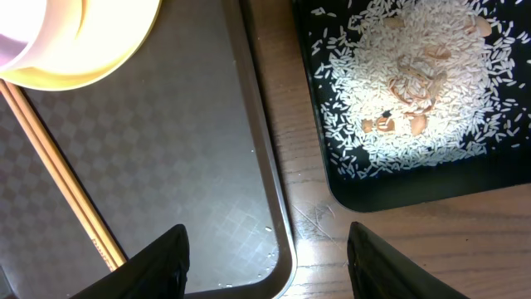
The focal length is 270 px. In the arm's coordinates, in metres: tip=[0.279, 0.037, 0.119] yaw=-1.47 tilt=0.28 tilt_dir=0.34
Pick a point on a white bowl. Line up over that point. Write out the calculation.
White bowl: at (39, 22)
Going straight down, the gripper lands at: (274, 167)
Offset right in the image ≈ -0.142 m
Offset up in the image ≈ 0.099 m
Image right, in the arm's axes = (cos(yaw), sin(yaw)) = (cos(-1.47), sin(-1.47)) = (0.101, -0.995)
Image up, in the arm's axes = (-sin(yaw), cos(yaw)) = (0.995, 0.101)
Move = offset right × image right + offset up × image up = -0.142 × (0.101, -0.995) + 0.099 × (0.995, 0.101) = (0.084, 0.151) m
Goal = tip + move = (0.279, 0.037) + (0.084, 0.151) = (0.363, 0.188) m
Distance to move = √(0.084² + 0.151²) = 0.173 m
Lined up before moving (within 0.02 m)? 0.173 ≥ 0.02, so no
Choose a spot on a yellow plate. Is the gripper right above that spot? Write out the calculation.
Yellow plate: at (119, 20)
Going straight down, the gripper lands at: (274, 167)
Offset right in the image ≈ -0.121 m
Offset up in the image ≈ 0.114 m
Image right, in the arm's axes = (cos(yaw), sin(yaw)) = (cos(-1.47), sin(-1.47)) = (0.101, -0.995)
Image up, in the arm's axes = (-sin(yaw), cos(yaw)) = (0.995, 0.101)
Move = offset right × image right + offset up × image up = -0.121 × (0.101, -0.995) + 0.114 × (0.995, 0.101) = (0.101, 0.132) m
Goal = tip + move = (0.279, 0.037) + (0.101, 0.132) = (0.380, 0.169) m
Distance to move = √(0.101² + 0.132²) = 0.166 m
Lined up (within 0.02 m)? 0.166 ≥ 0.02, so no
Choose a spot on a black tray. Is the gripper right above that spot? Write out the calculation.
Black tray: at (494, 170)
Going straight down, the gripper lands at: (274, 167)
Offset right in the image ≈ 0.159 m
Offset up in the image ≈ 0.005 m
Image right, in the arm's axes = (cos(yaw), sin(yaw)) = (cos(-1.47), sin(-1.47)) = (0.101, -0.995)
Image up, in the arm's axes = (-sin(yaw), cos(yaw)) = (0.995, 0.101)
Move = offset right × image right + offset up × image up = 0.159 × (0.101, -0.995) + 0.005 × (0.995, 0.101) = (0.021, -0.158) m
Goal = tip + move = (0.279, 0.037) + (0.021, -0.158) = (0.300, -0.121) m
Distance to move = √(0.021² + (-0.158)²) = 0.159 m
Lined up (within 0.02 m)? 0.159 ≥ 0.02, so no
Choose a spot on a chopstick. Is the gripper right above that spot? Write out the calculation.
Chopstick: at (58, 167)
Going straight down, the gripper lands at: (274, 167)
Offset right in the image ≈ -0.191 m
Offset up in the image ≈ -0.006 m
Image right, in the arm's axes = (cos(yaw), sin(yaw)) = (cos(-1.47), sin(-1.47)) = (0.101, -0.995)
Image up, in the arm's axes = (-sin(yaw), cos(yaw)) = (0.995, 0.101)
Move = offset right × image right + offset up × image up = -0.191 × (0.101, -0.995) + (-0.006) × (0.995, 0.101) = (-0.025, 0.189) m
Goal = tip + move = (0.279, 0.037) + (-0.025, 0.189) = (0.254, 0.226) m
Distance to move = √((-0.025)² + 0.189²) = 0.191 m
Lined up (within 0.02 m)? 0.191 ≥ 0.02, so no
